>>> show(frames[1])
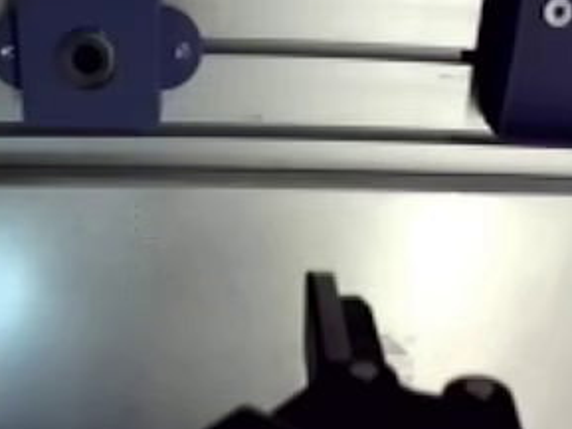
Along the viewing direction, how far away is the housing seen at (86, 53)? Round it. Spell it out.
Thirty-eight centimetres.
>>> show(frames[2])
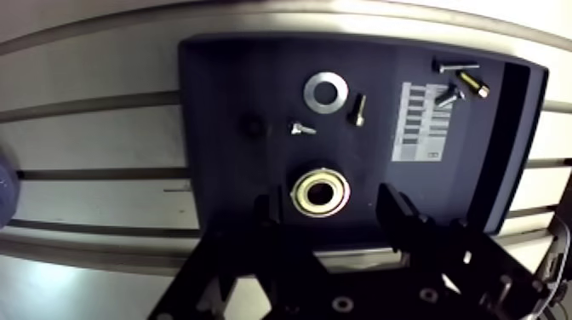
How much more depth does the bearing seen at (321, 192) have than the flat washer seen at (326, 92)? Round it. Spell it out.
Three centimetres.
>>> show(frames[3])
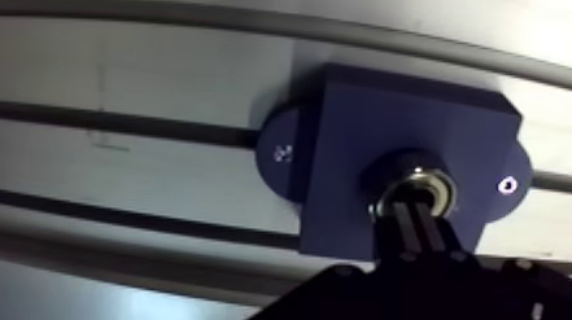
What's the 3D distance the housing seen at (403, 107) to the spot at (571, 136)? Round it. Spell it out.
Nine centimetres.
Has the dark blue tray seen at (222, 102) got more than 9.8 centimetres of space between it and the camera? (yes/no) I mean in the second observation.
Yes.
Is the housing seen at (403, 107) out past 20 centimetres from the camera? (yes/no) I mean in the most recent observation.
No.
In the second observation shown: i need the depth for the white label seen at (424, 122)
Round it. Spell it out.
Eighteen centimetres.
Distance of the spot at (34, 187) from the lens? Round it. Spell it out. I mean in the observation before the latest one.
Twenty-one centimetres.
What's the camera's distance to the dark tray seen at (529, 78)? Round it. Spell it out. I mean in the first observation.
Forty-two centimetres.
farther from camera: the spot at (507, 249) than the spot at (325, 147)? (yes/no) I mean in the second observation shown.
Yes.
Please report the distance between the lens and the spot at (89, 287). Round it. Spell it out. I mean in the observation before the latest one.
Twenty-four centimetres.
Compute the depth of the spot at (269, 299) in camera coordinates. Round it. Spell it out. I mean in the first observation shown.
Forty-eight centimetres.
